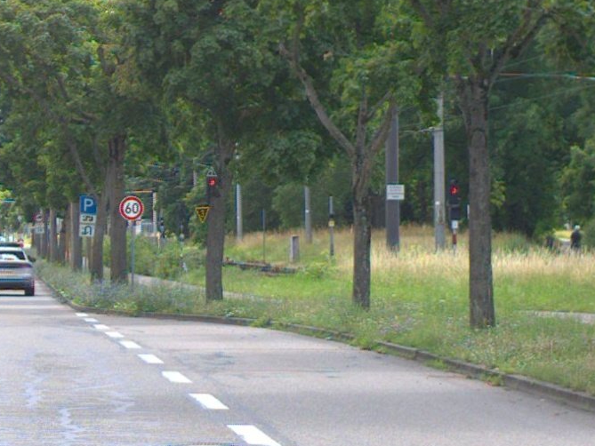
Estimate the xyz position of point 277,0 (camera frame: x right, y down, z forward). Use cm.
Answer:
(-40, -421, 5814)

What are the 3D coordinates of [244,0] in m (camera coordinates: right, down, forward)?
(-1.18, -4.87, 67.44)

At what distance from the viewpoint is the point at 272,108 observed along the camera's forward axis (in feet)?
226

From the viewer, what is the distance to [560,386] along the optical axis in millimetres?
33858

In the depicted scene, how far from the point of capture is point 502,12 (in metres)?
42.0

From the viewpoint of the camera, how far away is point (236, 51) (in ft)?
216

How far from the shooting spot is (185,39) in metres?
66.4

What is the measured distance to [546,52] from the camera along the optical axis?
46.0 m

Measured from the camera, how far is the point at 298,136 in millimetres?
66957

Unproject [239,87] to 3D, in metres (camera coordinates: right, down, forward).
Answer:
(-1.31, -3.03, 68.92)

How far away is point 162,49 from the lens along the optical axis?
219ft

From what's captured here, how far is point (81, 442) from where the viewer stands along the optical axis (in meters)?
24.5
